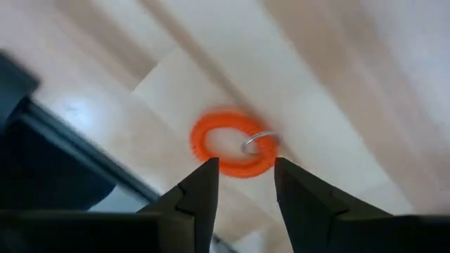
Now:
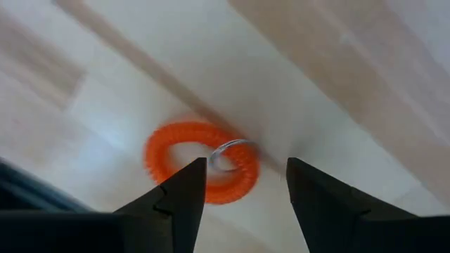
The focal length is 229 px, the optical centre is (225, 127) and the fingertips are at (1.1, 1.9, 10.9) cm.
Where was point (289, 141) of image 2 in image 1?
[301, 133]
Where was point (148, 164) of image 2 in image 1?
[192, 145]
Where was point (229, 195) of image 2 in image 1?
[251, 172]
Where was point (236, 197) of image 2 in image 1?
[257, 174]
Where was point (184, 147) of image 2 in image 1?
[221, 132]
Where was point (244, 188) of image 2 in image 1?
[263, 168]
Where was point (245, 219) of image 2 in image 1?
[259, 193]
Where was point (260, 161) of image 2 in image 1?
[277, 146]
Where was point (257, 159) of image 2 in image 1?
[275, 145]
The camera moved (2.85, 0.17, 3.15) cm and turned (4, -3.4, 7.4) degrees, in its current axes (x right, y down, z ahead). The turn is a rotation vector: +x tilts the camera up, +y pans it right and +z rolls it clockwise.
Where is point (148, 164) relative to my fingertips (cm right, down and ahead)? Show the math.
Same point in image 1: (192, 145)
Lens distortion: small
Without the rotation = (192, 145) rotated by (-4, 3.4, -7.4) degrees = (209, 164)
Shift in x = 209 − 148 = 61 px
Pixels from centre = 209 − 225 = -16 px
Depth = (focal length × move right − pixels from centre × move ahead) / shift = (229 × 2.85 − (-16) × 3.15) / 61 = (652.65 − (-50.4)) / 61 = 703.05 / 61 = 11.5 cm
Right of the camera = (x − centre x) × depth / focal length = (148 − 225) × 11.5 / 229 = -3.9 cm
Down from the camera = (y − centre y) × depth / focal length = (164 − 127) × 11.5 / 229 = 1.9 cm
From the fingertips = (right, down, depth) − fingertips = (-3.9, 1.9, 11.5) − (1.1, 1.9, 10.9) = (-5.0, 0.0, 0.6) cm
If I closed now, would that point be between the fingertips? maybe
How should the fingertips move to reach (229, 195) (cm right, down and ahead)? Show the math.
Same point in image 1: (251, 172)
Lens distortion: small
Without the rotation = (251, 172) rotated by (-4, 3.4, -7.4) degrees = (272, 185)
Shift in x = 272 − 229 = 43 px
Pixels from centre = 272 − 225 = 47 px
Depth = (focal length × move right − pixels from centre × move ahead) / shift = (229 × 2.85 − 47 × 3.15) / 43 = (652.65 − 148.05) / 43 = 504.6 / 43 = 11.7 cm
Right of the camera = (x − centre x) × depth / focal length = (229 − 225) × 11.7 / 229 = 0.2 cm
Down from the camera = (y − centre y) × depth / focal length = (195 − 127) × 11.7 / 229 = 3.5 cm
From the fingertips = (right, down, depth) − fingertips = (0.2, 3.5, 11.7) − (1.1, 1.9, 10.9) = (-0.9, 1.6, 0.8) cm
If I closed now, would that point be between the fingertips? no
